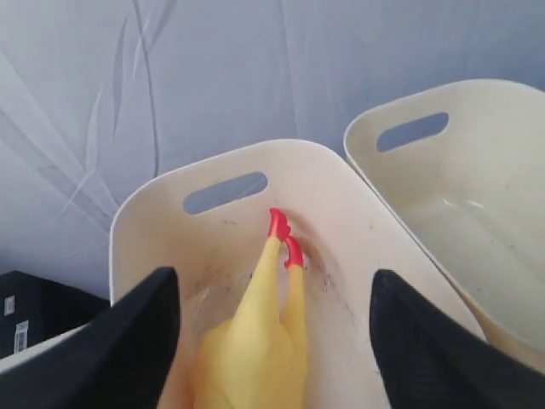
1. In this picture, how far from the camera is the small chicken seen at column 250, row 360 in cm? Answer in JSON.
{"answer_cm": 26.3}
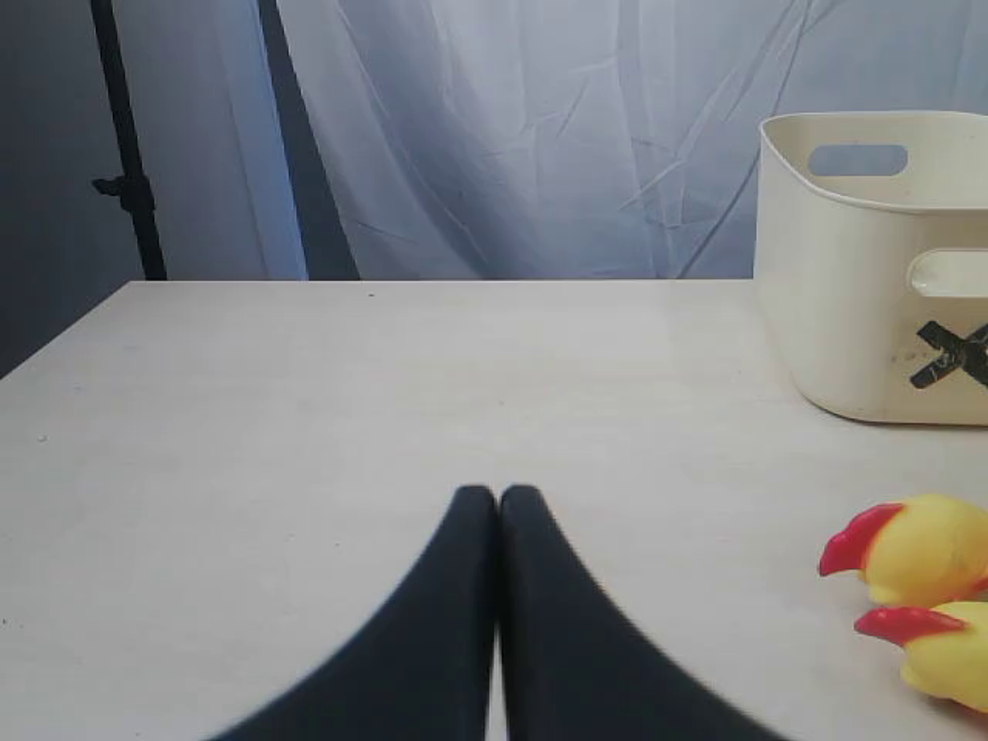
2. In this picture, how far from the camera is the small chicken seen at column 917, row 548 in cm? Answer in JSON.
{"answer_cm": 32.1}
